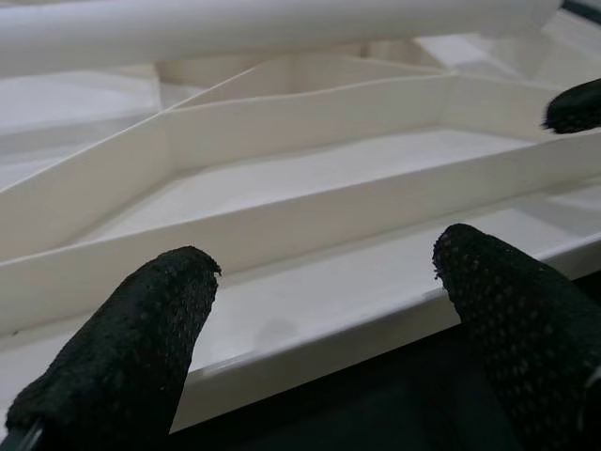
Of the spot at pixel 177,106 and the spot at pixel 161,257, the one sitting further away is the spot at pixel 177,106.
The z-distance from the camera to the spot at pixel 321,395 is 13.4 cm.
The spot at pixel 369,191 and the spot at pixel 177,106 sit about 10.5 cm from each other.
